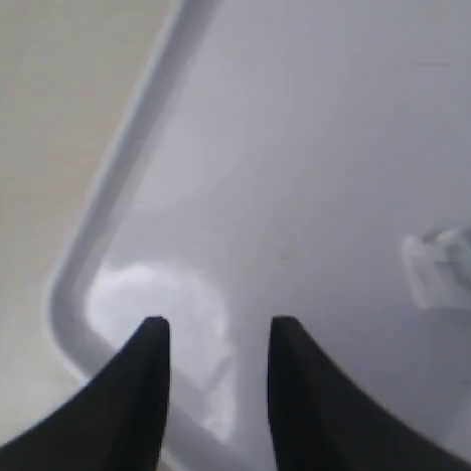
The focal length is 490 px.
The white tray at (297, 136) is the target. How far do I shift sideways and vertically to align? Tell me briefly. Shift it 1.3 inches to the right and 1.3 inches up.
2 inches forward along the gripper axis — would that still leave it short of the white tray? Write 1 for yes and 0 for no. 1
